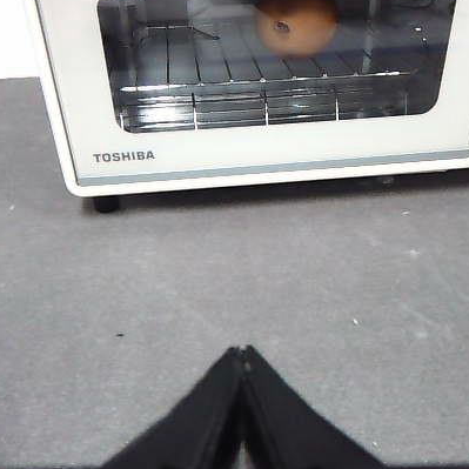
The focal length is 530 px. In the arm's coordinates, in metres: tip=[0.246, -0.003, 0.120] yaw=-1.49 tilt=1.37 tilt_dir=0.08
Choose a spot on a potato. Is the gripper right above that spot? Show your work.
Potato: at (296, 22)
Spot straight below the gripper: below the image
Error right in the image: about 0.037 m
Error up in the image: about 0.280 m
Image right, in the arm's axes = (cos(yaw), sin(yaw)) = (cos(-1.49), sin(-1.49)) = (0.081, -0.997)
Image up, in the arm's axes = (-sin(yaw), cos(yaw)) = (0.997, 0.081)
Move = error right * image right + error up * image up = 0.037 * (0.081, -0.997) + 0.280 * (0.997, 0.081) = (0.282, -0.014) m
New position = tip + move = (0.246, -0.003) + (0.282, -0.014) = (0.528, -0.017) m
Distance to move = sqrt(0.282^2 + (-0.014)^2) = 0.282 m
Lined up (within 0.02 m)? 0.282 >= 0.02, so no
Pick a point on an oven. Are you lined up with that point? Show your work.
Oven: at (92, 114)
Spot straight below the gripper: below the image
Error right in the image: about -0.097 m
Error up in the image: about 0.257 m
Image right, in the arm's axes = (cos(yaw), sin(yaw)) = (cos(-1.49), sin(-1.49)) = (0.081, -0.997)
Image up, in the arm's axes = (-sin(yaw), cos(yaw)) = (0.997, 0.081)
Move = error right * image right + error up * image up = -0.097 * (0.081, -0.997) + 0.257 * (0.997, 0.081) = (0.248, 0.118) m
New position = tip + move = (0.246, -0.003) + (0.248, 0.118) = (0.494, 0.115) m
Distance to move = sqrt(0.248^2 + 0.118^2) = 0.275 m
Lined up (within 0.02 m)? 0.275 >= 0.02, so no
